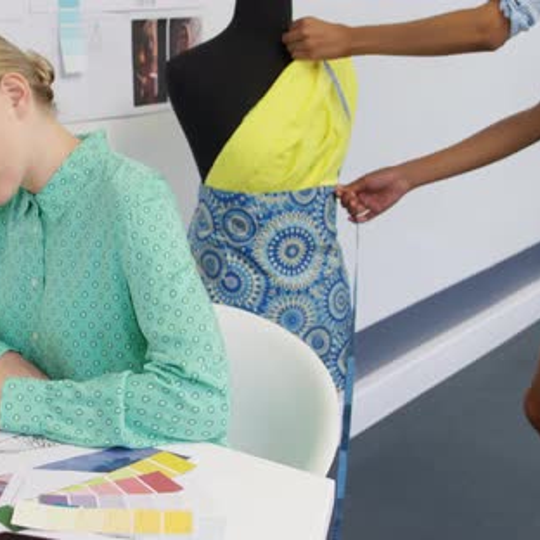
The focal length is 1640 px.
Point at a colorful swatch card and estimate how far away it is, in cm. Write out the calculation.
Position in the image: (113, 490)
Edge pixels: (38, 501), (182, 487)
Apparent size = √((182 - 38)² + (501 - 487)²) = 145 px
Actual size ≈ 21.3 cm
Depth = focal length × actual size / apparent size = 1640 × 21.3 / 145 = 240.9 cm
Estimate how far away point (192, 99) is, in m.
3.54
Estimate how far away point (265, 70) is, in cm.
349.9
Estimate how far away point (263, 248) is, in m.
3.55
